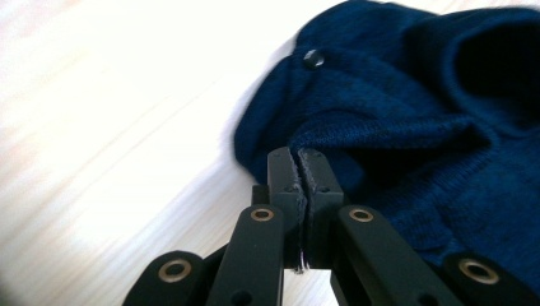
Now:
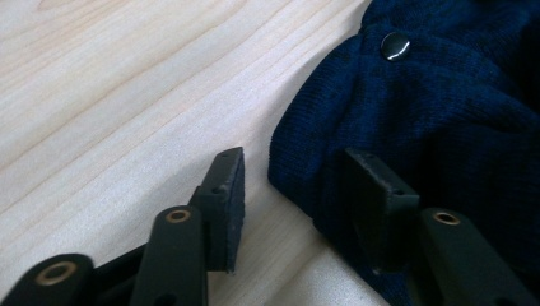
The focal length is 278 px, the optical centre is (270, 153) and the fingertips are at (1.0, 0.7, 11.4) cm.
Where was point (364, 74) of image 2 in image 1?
[292, 84]
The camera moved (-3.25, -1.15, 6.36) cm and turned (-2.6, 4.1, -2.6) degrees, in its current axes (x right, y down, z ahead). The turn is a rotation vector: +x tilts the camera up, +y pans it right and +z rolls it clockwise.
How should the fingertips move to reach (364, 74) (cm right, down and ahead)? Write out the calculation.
Match in image 1: (292, 84)
Lens distortion: small
With the camera's turn undone = (292, 84) rotated by (2.6, -4.1, 2.6) degrees = (276, 71)
Shift in x = 276 - 364 = -88 px
Pixels from centre = 276 - 270 = 6 px
Depth = (focal length * move right - pixels from centre * move ahead) / shift = (278 * (-3.25) - 6 * 6.36) / (-88) = (-903.5 - 38.16) / (-88) = -941.66 / (-88) = 10.7 cm
Right of the camera = (x - centre x) * depth / focal length = (364 - 270) * 10.7 / 278 = 3.6 cm
Down from the camera = (y - centre y) * depth / focal length = (74 - 153) * 10.7 / 278 = -3.0 cm
Offset = (right, down, depth) - fingertips = (3.6, -3.0, 10.7) - (1.0, 0.7, 11.4) = (2.6, -3.7, -0.7) cm
Would the fingertips close on that exact spot? no
